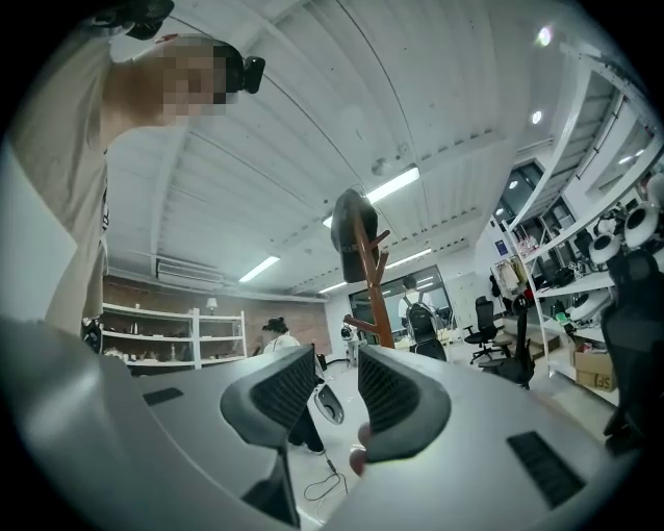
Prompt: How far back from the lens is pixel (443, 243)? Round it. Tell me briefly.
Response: Looks like 13 feet.

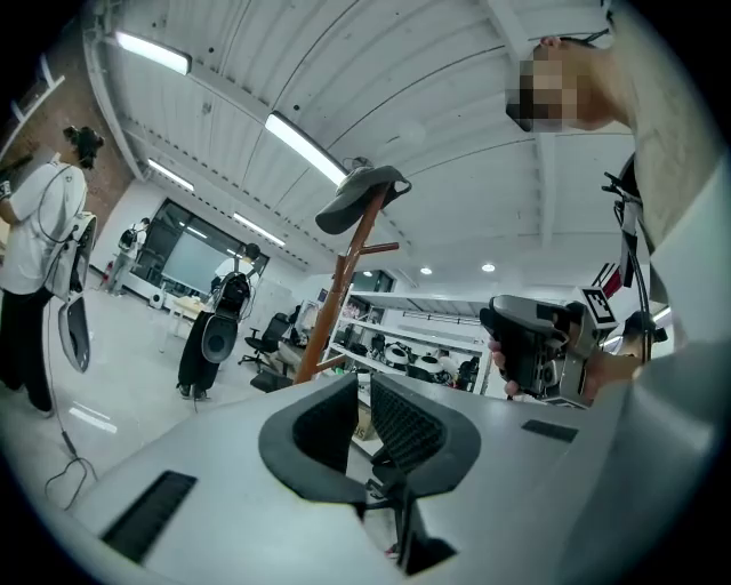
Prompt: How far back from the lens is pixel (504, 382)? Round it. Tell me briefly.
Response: Looks like 4 feet.

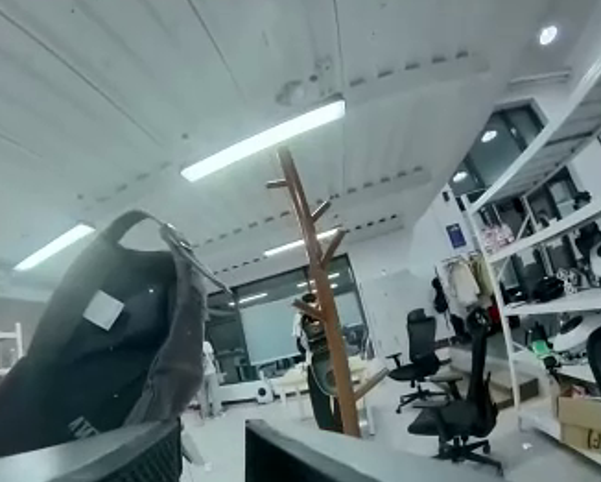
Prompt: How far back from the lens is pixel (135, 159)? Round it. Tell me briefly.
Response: Looks like 6 feet.

